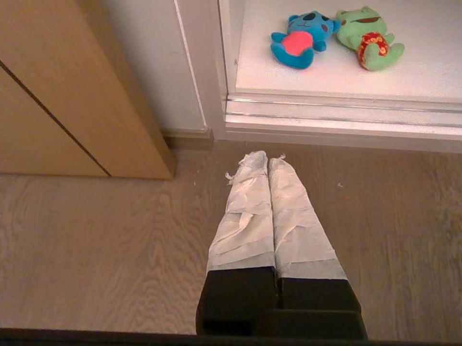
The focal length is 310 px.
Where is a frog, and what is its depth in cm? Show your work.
Location: (363, 35)
Endpoints: (352, 49), (383, 20)
Apparent span = √((383 − 352)² + (49 − 20)²) = 42 px
Physical span ≈ 10.1 cm
Depth = focal length × physical span ÷ apparent span = 310 × 10.1 ÷ 42 = 74.5 cm
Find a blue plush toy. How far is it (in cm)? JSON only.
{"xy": [312, 27], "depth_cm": 74.0}
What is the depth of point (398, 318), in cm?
61.7
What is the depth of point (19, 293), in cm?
66.5
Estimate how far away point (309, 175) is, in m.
0.75
